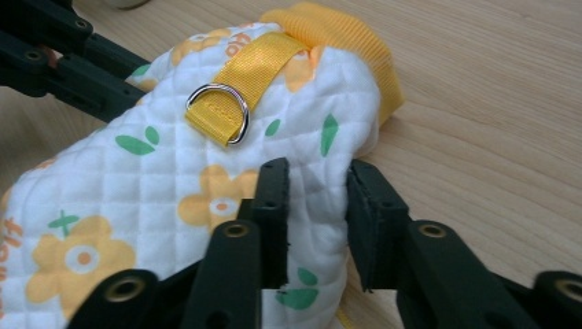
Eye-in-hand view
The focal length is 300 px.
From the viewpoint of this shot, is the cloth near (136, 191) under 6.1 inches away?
yep
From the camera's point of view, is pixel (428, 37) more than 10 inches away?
nope
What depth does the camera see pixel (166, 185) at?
4 inches
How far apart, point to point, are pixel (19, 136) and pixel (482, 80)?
12 inches
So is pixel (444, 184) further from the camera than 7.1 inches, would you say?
nope
